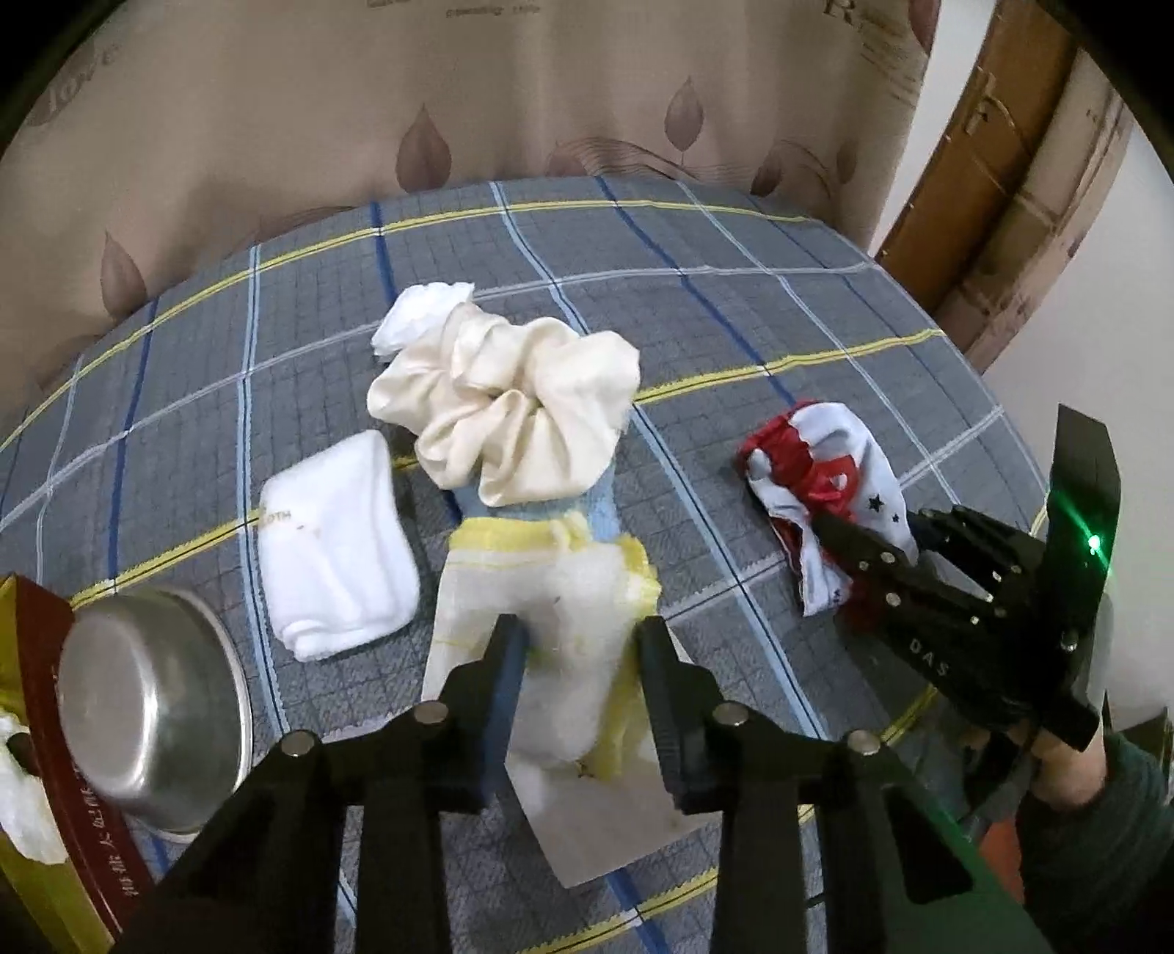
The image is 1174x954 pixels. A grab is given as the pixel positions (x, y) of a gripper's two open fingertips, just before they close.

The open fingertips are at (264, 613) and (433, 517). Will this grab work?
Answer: Yes

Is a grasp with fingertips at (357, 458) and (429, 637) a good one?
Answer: No

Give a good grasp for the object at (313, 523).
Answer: [[256, 585], [439, 533]]

